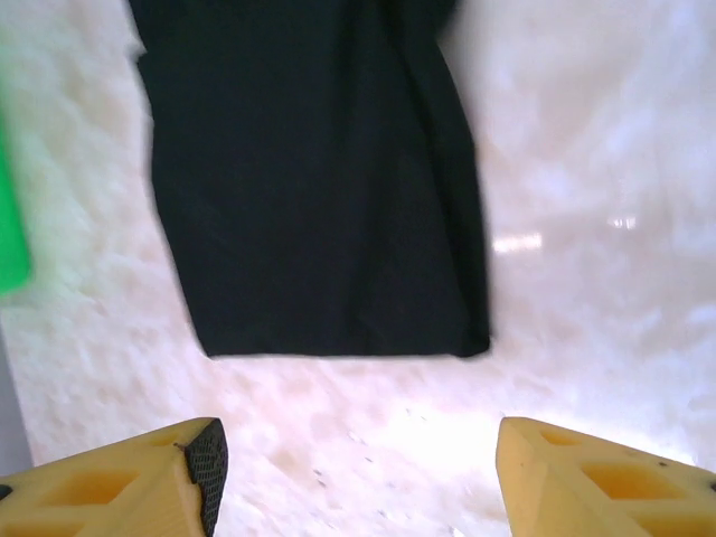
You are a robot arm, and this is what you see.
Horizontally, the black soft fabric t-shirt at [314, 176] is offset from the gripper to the left.
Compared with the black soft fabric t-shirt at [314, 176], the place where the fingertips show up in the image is lower.
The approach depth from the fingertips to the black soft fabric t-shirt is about 17.7 centimetres.
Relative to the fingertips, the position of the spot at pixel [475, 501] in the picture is lower.
